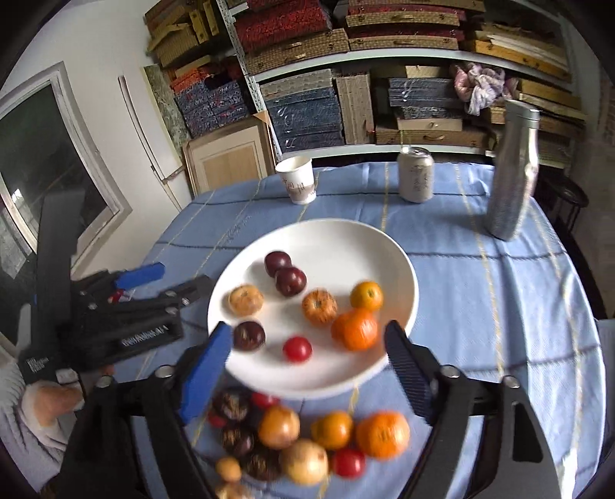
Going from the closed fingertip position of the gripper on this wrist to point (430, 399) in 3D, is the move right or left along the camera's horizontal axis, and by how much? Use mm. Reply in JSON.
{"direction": "right", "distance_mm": 41}

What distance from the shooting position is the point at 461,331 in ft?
0.715

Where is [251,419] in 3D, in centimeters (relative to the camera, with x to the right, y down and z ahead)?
(-6.1, 16.7, 20.4)

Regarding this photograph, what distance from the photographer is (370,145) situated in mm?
1127

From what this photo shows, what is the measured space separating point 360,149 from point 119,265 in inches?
59.00

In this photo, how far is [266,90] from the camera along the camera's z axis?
40.70 inches

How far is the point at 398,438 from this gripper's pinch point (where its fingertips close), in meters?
0.127

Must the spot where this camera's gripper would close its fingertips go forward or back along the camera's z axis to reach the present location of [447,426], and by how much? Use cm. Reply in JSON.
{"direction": "back", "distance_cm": 8.3}

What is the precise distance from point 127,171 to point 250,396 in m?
1.440

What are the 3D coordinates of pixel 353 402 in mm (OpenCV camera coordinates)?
(44, 140, 203)

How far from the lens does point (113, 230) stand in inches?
38.58

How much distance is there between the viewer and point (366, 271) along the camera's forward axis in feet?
0.999

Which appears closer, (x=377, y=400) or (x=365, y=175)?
(x=377, y=400)

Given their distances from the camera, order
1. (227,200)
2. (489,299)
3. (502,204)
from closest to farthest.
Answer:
(489,299) < (502,204) < (227,200)

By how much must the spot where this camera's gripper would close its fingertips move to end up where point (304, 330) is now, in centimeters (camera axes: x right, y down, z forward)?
(-0.7, 4.3, 13.7)

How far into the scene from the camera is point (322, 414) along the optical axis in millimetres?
201

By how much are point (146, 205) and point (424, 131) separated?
64.06 inches

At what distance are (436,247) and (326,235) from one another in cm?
16.5

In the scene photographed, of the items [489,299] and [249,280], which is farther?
[249,280]

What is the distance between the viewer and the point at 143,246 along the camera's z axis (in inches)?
46.42

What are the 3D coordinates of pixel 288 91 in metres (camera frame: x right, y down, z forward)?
(-0.109, -0.905, 1.017)

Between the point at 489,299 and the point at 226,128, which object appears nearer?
the point at 489,299

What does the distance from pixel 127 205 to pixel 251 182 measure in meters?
1.036

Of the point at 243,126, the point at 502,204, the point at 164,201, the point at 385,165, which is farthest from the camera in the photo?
the point at 164,201

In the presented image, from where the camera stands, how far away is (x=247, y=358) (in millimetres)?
247

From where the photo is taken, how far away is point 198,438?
19.7 centimetres

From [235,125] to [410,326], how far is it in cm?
139.5
